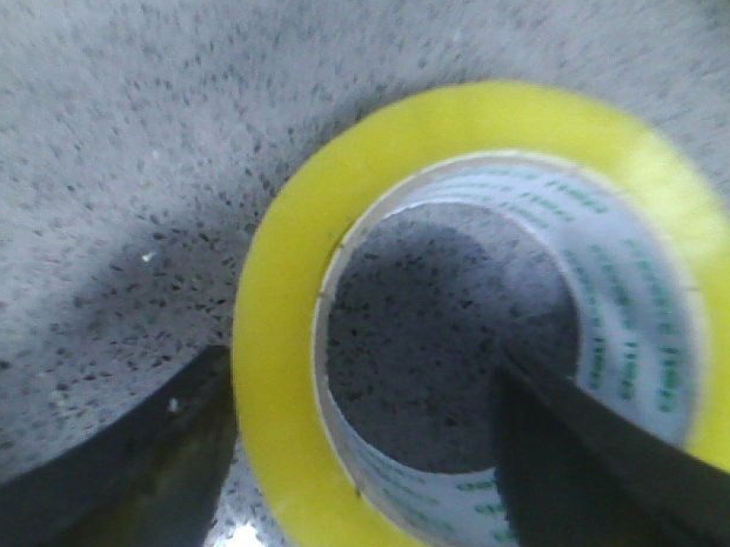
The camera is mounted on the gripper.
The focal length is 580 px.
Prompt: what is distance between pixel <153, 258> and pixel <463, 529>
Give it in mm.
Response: Approximately 99 mm.

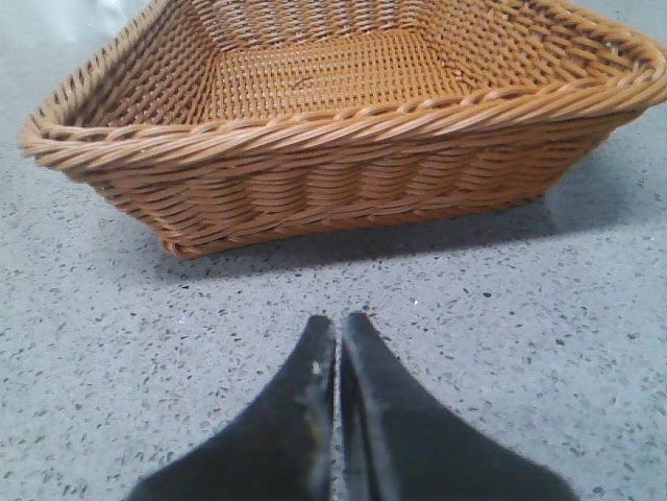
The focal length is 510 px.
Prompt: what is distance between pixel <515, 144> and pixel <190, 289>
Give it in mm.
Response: Approximately 138 mm.

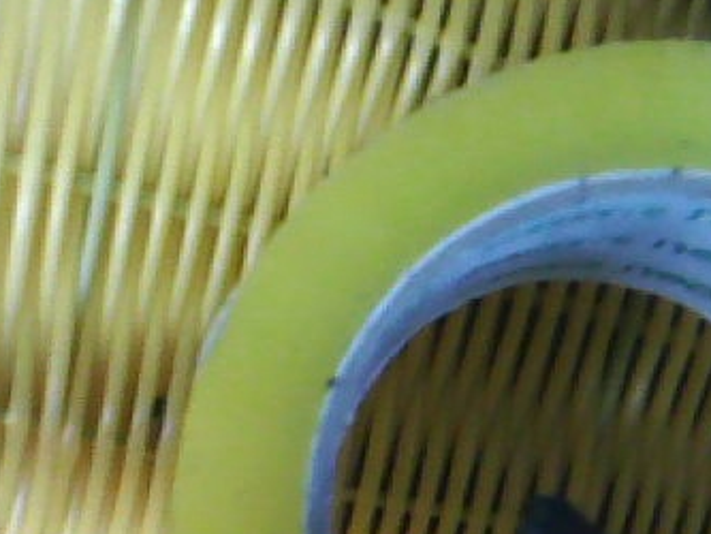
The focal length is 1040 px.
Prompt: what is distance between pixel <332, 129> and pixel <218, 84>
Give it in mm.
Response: Approximately 20 mm.

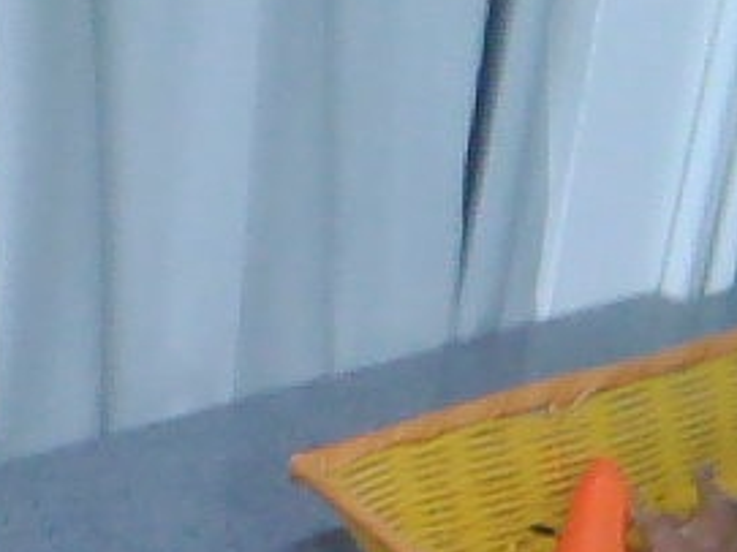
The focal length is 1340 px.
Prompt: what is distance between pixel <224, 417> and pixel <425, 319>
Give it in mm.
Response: Approximately 174 mm.

